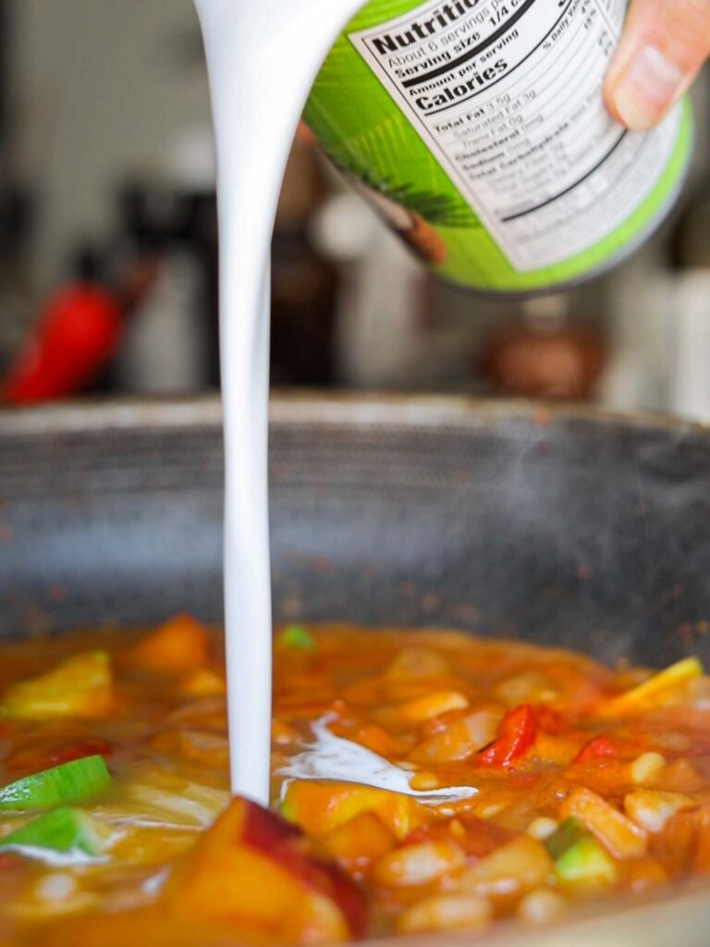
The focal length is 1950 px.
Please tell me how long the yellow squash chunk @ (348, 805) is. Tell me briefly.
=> Around 3.2cm long.
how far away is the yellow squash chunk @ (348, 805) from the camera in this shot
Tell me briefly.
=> About 43.7cm from the camera.
